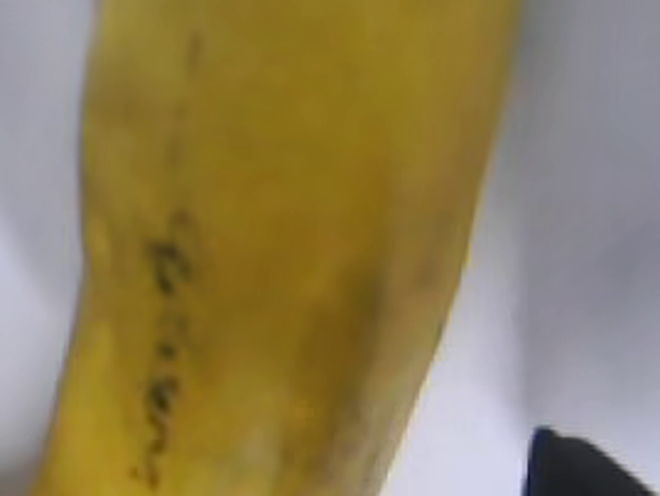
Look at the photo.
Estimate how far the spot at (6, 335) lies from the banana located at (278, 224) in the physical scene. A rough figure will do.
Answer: They're about 8 cm apart.
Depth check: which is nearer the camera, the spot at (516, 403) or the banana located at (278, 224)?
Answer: the banana located at (278, 224)
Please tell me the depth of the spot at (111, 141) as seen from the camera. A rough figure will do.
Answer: Roughly 11 cm.
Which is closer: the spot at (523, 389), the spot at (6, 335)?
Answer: Closer: the spot at (523, 389)
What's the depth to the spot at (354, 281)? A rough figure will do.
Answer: It's about 11 cm away.
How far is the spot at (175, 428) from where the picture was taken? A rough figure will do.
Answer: Approximately 12 cm.
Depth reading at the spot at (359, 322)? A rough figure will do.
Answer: I'd estimate 11 cm.
